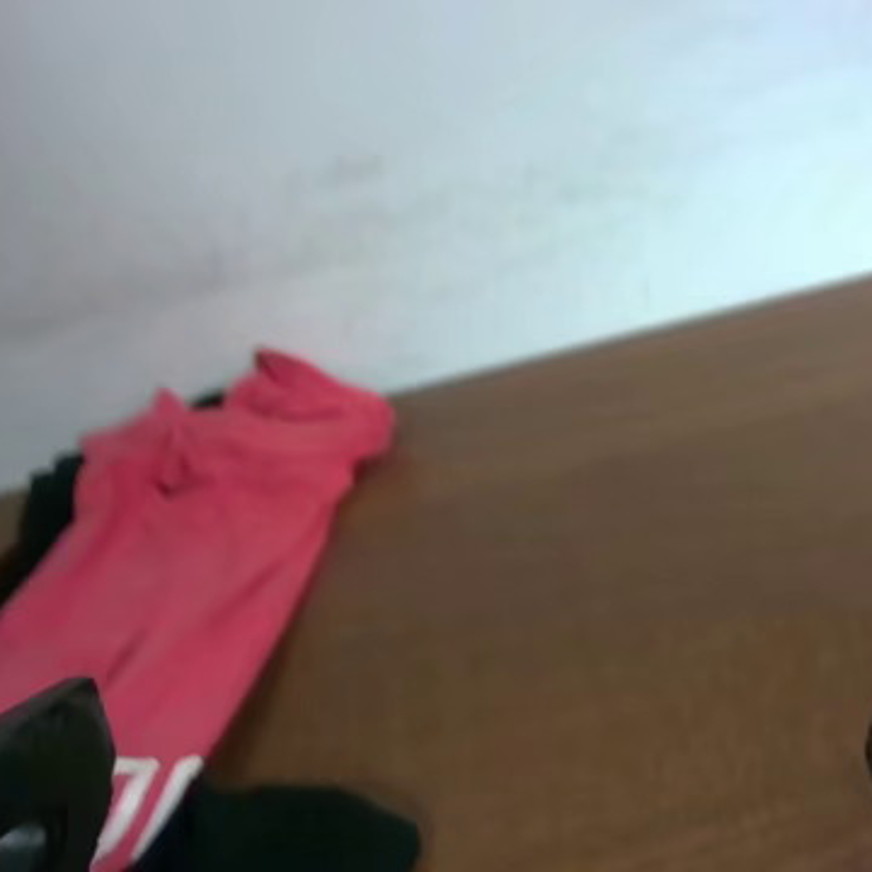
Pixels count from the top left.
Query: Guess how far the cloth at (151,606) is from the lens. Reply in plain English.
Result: Looks like 0.413 meters.
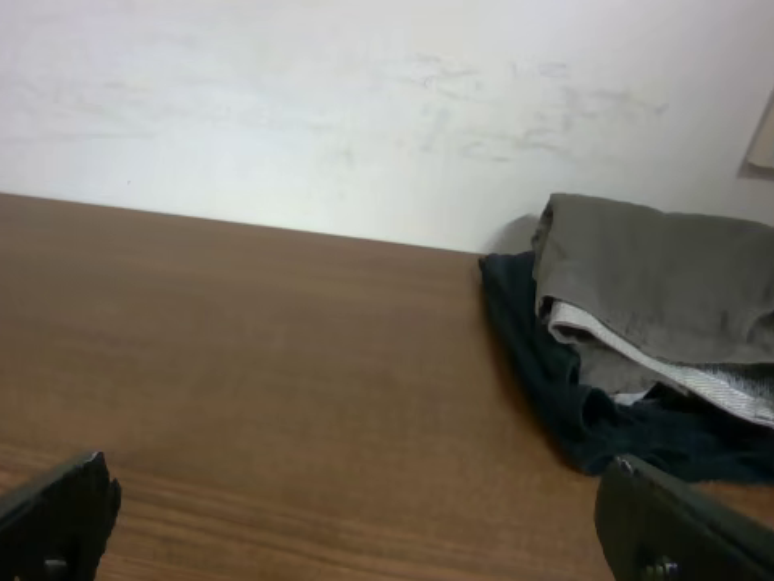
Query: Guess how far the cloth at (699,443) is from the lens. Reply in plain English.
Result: Looks like 0.335 meters.
